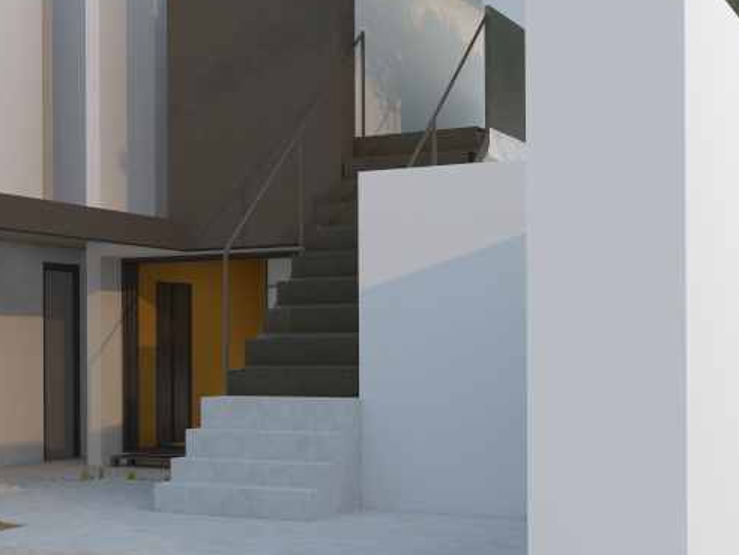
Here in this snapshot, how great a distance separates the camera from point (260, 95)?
11.7m

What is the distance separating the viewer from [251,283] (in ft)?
50.8

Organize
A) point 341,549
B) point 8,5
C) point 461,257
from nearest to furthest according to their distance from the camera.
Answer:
point 341,549 < point 461,257 < point 8,5

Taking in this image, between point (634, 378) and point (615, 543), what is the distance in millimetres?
507

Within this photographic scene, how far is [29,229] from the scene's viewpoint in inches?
393

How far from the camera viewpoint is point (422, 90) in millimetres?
13139

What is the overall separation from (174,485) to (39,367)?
198 inches

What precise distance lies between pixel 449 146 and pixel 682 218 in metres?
7.27

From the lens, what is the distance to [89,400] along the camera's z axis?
12.7 m

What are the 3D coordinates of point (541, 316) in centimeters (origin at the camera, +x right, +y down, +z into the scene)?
(53, 12, 420)

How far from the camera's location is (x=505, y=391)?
8.45 m

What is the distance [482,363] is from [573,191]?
173 inches

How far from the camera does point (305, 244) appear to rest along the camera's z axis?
10664mm

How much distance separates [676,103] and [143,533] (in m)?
4.58

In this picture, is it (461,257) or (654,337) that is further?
(461,257)

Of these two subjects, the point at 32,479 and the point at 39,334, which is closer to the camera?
the point at 32,479

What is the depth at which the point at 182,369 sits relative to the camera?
14.1m

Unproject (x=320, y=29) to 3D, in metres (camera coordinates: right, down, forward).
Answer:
(-0.43, -2.12, 11.51)

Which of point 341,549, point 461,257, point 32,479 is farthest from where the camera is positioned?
point 32,479

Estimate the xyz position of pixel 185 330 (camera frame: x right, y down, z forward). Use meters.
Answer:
(-1.98, 0.56, 14.15)

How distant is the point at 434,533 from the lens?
25.0 feet

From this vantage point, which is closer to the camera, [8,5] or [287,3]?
[287,3]

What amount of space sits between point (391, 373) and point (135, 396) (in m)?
5.06
